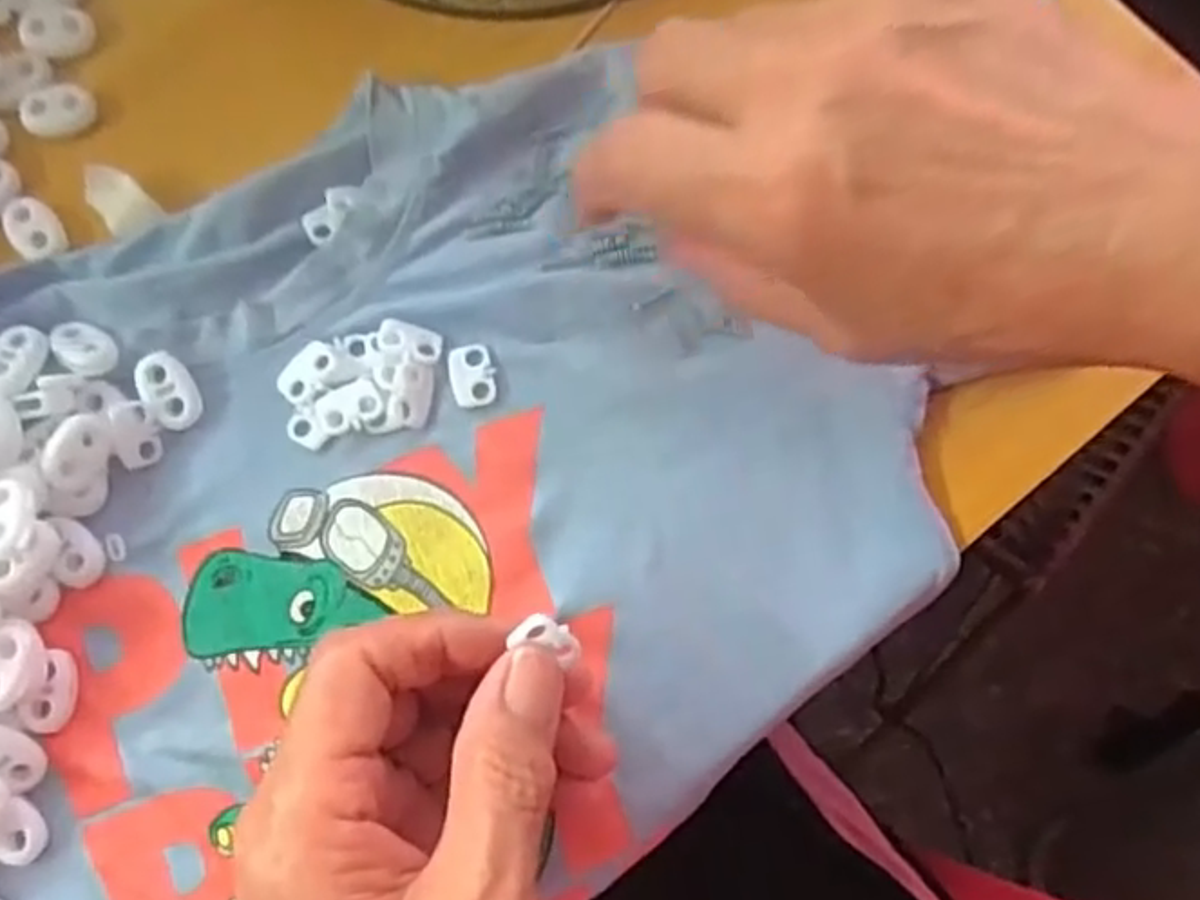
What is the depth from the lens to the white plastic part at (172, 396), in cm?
30.2
